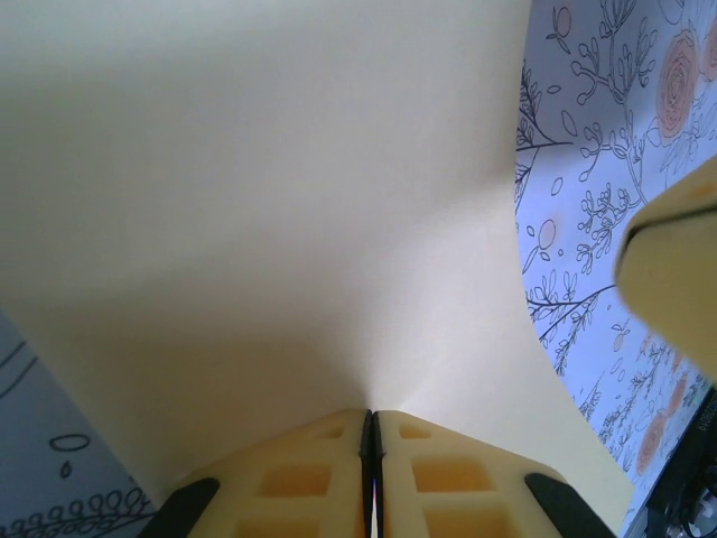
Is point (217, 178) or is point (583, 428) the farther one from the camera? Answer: Point (583, 428)
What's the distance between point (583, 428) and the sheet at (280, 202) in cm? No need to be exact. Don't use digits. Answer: Seventeen centimetres
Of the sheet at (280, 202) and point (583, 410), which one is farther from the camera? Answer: Point (583, 410)
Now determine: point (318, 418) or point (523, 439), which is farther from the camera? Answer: Point (523, 439)
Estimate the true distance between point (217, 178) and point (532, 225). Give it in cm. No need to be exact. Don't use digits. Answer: Nine centimetres
